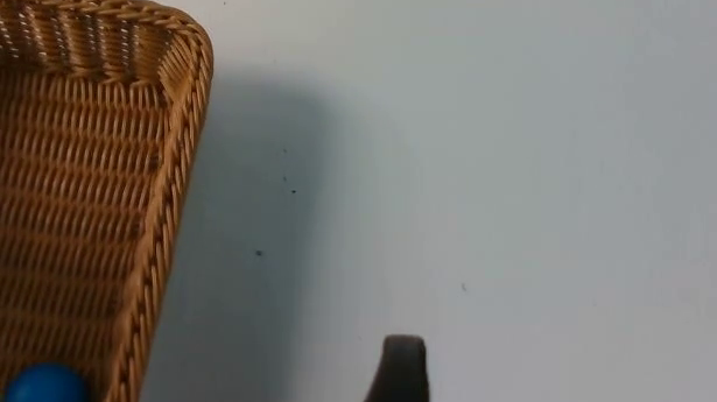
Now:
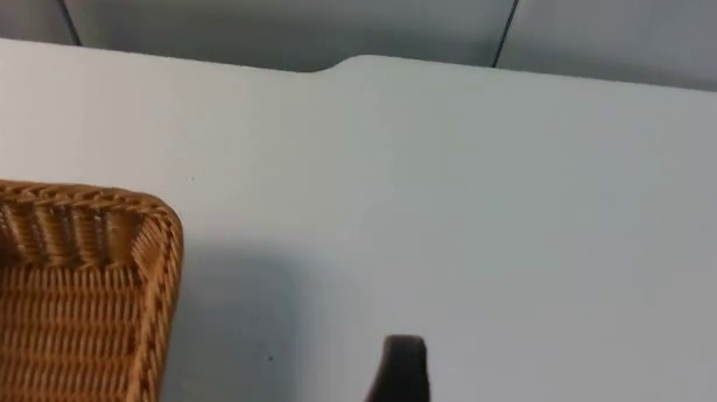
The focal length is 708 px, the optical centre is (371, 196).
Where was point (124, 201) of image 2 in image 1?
[152, 14]
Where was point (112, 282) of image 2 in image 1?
[136, 100]
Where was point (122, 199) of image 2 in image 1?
[151, 12]
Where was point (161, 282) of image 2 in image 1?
[189, 102]
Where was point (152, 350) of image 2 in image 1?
[177, 167]
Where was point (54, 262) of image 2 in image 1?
[77, 73]
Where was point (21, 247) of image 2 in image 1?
[43, 54]
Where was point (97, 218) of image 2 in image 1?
[123, 31]
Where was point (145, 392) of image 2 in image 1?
[168, 206]
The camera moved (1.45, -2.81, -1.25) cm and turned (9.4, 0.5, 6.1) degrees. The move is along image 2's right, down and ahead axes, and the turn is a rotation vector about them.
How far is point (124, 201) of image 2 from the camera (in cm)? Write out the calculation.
In image 1: (152, 14)
Lens distortion: small
Corrected for the turn = (152, 14) rotated by (-9.4, -0.5, -6.1) degrees = (139, 157)
Parallax in y = 157 − 201 = -44 px
Pixels from centre = 157 − 196 = -39 px
Depth = (focal length × move down − pixels from centre × move ahead) ÷ parallax = (708 × (-2.81) − (-39) × (-1.25)) ÷ (-44) = (-1989.48 − 48.75) ÷ (-44) = -2038.23 ÷ (-44) = 46.3 cm
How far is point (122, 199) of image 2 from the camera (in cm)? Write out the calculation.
In image 1: (151, 12)
Lens distortion: small
Corrected for the turn = (151, 12) rotated by (-9.4, -0.5, -6.1) degrees = (138, 155)
Parallax in y = 155 − 199 = -44 px
Pixels from centre = 155 − 196 = -41 px
Depth = (focal length × move down − pixels from centre × move ahead) ÷ parallax = (708 × (-2.81) − (-41) × (-1.25)) ÷ (-44) = (-1989.48 − 51.25) ÷ (-44) = -2040.73 ÷ (-44) = 46.4 cm
